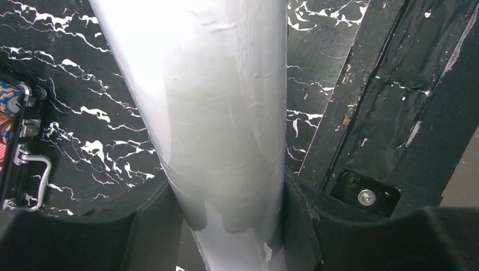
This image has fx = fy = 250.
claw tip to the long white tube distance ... 95 mm.
